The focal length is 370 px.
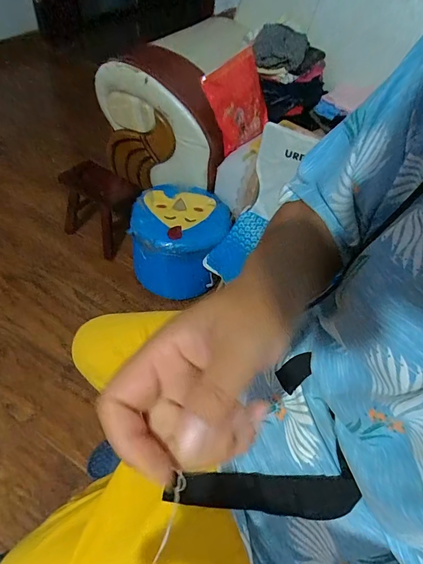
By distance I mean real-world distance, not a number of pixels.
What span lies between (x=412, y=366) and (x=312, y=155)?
0.734 ft

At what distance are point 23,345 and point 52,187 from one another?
698 millimetres

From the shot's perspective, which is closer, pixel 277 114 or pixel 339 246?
pixel 339 246

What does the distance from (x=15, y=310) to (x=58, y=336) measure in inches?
6.64

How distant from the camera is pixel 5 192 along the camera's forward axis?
144.5 centimetres

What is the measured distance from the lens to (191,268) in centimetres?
112.0

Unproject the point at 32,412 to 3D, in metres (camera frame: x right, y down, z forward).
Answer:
(-0.482, 0.353, 0.999)

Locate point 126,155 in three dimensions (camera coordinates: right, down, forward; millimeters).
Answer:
(-296, -441, 1294)

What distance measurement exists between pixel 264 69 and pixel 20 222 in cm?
109.3

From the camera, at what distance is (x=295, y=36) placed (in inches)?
49.40

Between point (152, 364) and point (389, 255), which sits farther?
point (389, 255)

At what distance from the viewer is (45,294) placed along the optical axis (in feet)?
4.09

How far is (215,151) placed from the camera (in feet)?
3.95

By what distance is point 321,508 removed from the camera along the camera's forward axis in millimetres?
299

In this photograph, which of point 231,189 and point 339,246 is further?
point 231,189

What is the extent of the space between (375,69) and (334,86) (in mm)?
141

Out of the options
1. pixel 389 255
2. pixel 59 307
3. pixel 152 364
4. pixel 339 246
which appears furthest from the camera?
pixel 59 307

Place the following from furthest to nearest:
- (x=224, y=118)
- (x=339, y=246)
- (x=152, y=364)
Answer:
1. (x=224, y=118)
2. (x=339, y=246)
3. (x=152, y=364)

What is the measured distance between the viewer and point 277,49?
1.22 m

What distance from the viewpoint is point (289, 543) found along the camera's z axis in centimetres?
34.4

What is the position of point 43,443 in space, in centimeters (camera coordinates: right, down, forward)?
(-41.9, 40.2, 92.2)

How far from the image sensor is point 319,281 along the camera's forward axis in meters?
0.36

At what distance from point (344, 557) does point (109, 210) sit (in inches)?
47.65
